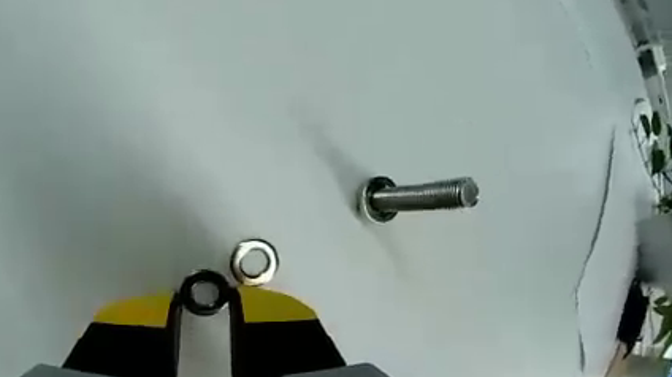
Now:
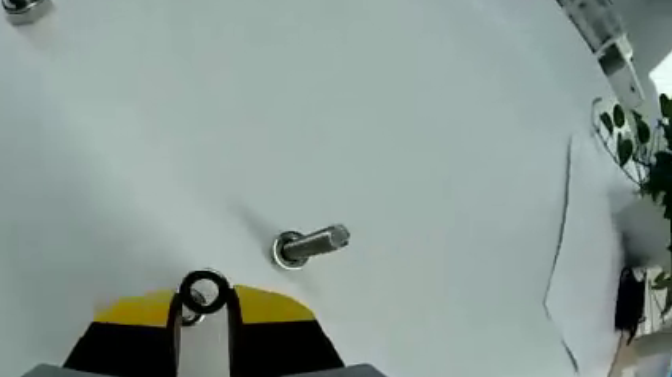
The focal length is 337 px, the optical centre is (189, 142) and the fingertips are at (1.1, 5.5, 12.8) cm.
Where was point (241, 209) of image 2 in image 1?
[326, 146]
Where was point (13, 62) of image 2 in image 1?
out of view
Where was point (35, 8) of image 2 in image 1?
out of view
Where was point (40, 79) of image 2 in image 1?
out of view
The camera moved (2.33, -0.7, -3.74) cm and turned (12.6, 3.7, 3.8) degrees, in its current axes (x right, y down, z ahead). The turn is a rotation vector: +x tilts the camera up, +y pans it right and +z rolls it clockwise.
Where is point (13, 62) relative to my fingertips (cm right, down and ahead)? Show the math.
Same point in image 1: out of view, so can't triangulate
Estimated depth ~ 20.3 cm
Right of the camera ~ -12.1 cm
Down from the camera ~ -5.5 cm
From the fingertips = (right, down, depth) - fingertips = (-12.1, -5.5, 20.3) - (1.1, 5.5, 12.8) = (-13.2, -11.0, 7.5) cm
Between the fingers? no
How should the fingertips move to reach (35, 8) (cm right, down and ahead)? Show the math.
Same point in image 1: out of view, so can't triangulate
Estimated depth ~ 20.9 cm
Right of the camera ~ -11.0 cm
Down from the camera ~ -9.6 cm
From the fingertips = (right, down, depth) - fingertips = (-11.0, -9.6, 20.9) - (1.1, 5.5, 12.8) = (-12.1, -15.1, 8.1) cm
Between the fingers? no
